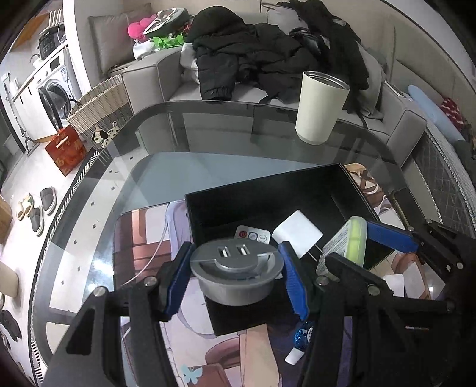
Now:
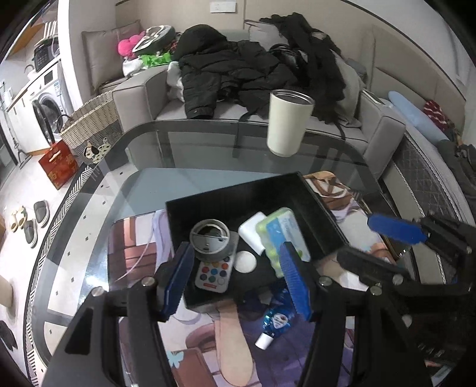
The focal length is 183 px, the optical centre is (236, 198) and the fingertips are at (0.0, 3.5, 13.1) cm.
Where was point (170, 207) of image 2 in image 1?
[189, 200]
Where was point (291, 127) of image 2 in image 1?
[324, 112]
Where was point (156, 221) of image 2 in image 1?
[171, 214]
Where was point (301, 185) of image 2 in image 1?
[343, 179]
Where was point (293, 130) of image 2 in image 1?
[325, 115]
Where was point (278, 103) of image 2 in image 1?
[311, 84]
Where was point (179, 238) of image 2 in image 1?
[200, 237]
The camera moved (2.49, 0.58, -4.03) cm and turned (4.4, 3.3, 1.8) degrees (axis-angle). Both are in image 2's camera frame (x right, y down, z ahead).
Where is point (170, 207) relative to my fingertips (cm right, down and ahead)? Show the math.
Same point in image 1: (189, 200)
Lens distortion: small
Without the rotation = (189, 200) rotated by (-4.4, -3.3, -1.8) degrees = (178, 216)
Parallax in y = 216 - 207 = 9 px, too small to triangulate
Depth by eye ≈ 19.4 cm
Right of the camera ≈ -7.4 cm
Down from the camera ≈ 1.0 cm
Offset = (right, down, depth) - fingertips = (-7.4, 1.0, 19.4) - (0.0, 3.5, 13.1) = (-7.4, -2.5, 6.3) cm
Would the fingertips close on that exact spot? no
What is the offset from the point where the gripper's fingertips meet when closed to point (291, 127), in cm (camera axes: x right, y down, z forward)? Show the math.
Same point in image 1: (324, 112)
Lens distortion: too large to triangulate
Depth by eye ≈ 31.0 cm
Right of the camera ≈ 10.1 cm
Down from the camera ≈ -13.1 cm
Offset = (right, down, depth) - fingertips = (10.1, -13.1, 31.0) - (0.0, 3.5, 13.1) = (10.1, -16.6, 17.9) cm
Would the fingertips close on that exact spot? no
